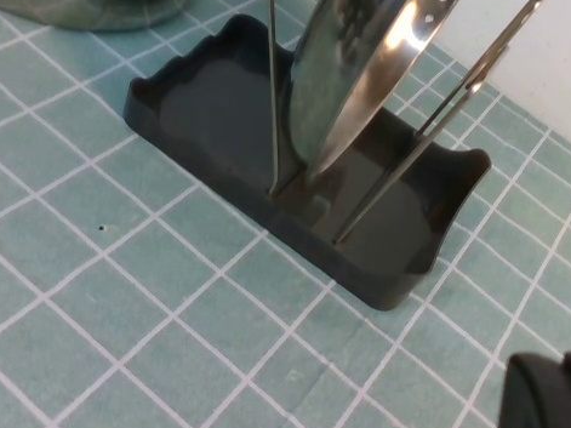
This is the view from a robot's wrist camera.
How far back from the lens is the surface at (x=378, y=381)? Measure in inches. The depth is 15.0 in.
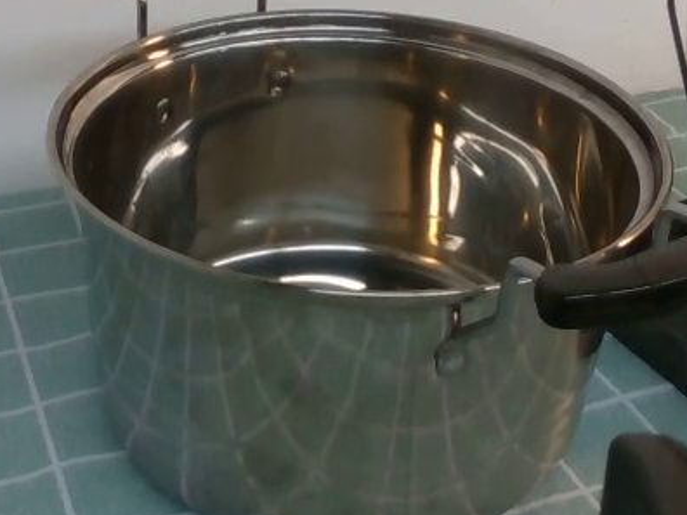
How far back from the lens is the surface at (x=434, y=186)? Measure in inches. The depth is 21.4 in.
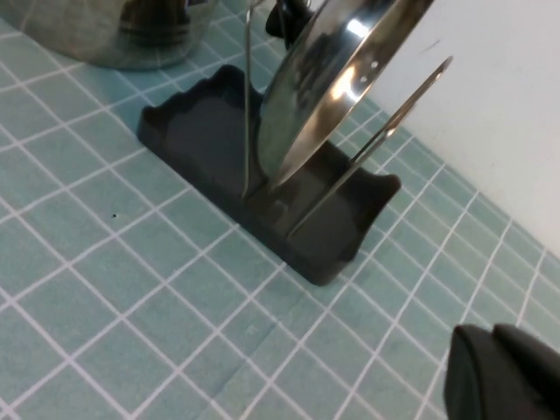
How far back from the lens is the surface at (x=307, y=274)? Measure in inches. The depth is 16.0 in.
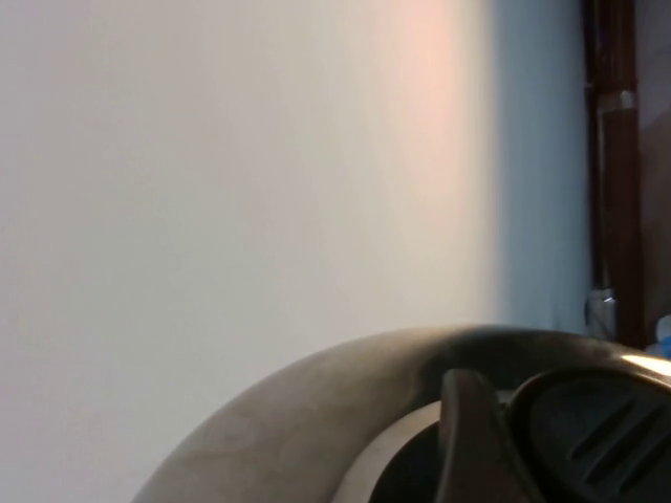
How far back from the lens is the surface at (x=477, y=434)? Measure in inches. The depth is 3.5 in.
